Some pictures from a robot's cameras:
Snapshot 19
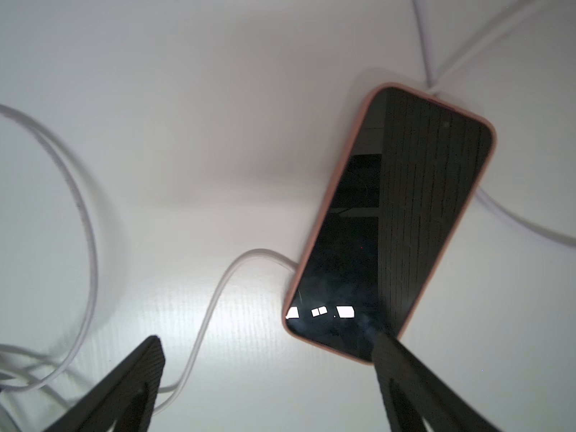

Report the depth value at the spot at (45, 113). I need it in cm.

14.3 cm.

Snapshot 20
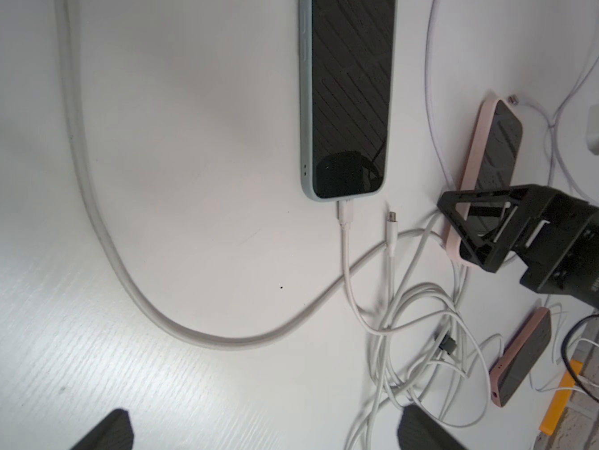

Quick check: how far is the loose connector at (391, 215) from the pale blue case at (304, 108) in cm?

11.8 cm.

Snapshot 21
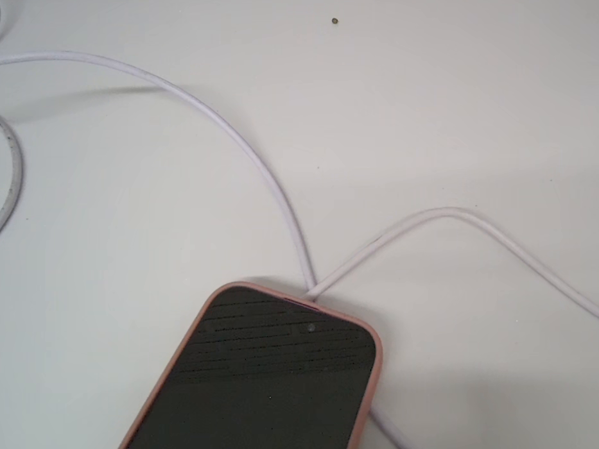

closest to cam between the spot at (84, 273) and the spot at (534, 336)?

The spot at (534, 336).

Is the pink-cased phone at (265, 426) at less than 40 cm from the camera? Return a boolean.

True

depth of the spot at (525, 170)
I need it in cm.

22.7 cm.

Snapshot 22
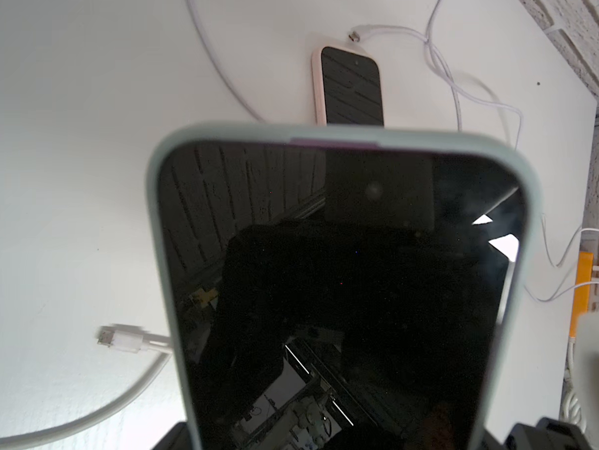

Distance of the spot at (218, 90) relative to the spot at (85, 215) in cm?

12.3 cm.

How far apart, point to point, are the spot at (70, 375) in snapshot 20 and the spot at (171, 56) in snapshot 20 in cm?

16.6 cm.

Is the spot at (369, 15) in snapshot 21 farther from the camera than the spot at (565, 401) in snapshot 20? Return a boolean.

False

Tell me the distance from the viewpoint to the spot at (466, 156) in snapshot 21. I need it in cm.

23.8 cm.

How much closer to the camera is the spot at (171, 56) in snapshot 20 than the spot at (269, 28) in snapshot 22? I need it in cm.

13.2 cm.

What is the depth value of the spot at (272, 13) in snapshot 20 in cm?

18.4 cm.

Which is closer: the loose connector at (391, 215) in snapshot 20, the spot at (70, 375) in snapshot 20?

The spot at (70, 375) in snapshot 20.

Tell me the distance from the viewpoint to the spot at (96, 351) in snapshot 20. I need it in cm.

15.1 cm.

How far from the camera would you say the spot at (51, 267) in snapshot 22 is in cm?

21.6 cm.

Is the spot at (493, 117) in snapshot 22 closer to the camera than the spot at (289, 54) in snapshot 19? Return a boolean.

False

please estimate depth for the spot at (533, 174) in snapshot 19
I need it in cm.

16.2 cm.

